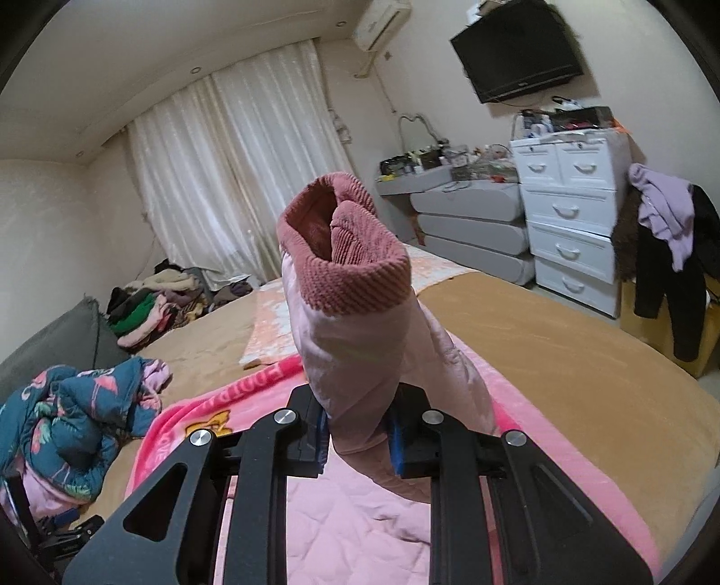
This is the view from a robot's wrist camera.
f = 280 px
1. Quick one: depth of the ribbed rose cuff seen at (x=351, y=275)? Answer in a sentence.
The distance between the lens and the ribbed rose cuff seen at (x=351, y=275) is 0.06 metres.
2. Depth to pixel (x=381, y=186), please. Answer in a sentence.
From the viewpoint of this photo, pixel (x=381, y=186) is 2.69 metres away.
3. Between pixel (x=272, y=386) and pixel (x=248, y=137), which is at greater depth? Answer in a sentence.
Of pixel (x=272, y=386) and pixel (x=248, y=137), the one with the larger depth is pixel (x=248, y=137).
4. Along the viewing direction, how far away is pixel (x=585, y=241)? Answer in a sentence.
The camera is separated from pixel (x=585, y=241) by 0.87 metres.
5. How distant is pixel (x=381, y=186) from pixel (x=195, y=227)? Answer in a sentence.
From pixel (x=195, y=227) to pixel (x=381, y=186) it is 1.95 metres.
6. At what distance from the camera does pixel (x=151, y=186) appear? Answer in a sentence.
The z-distance from the camera to pixel (x=151, y=186) is 2.05 metres.
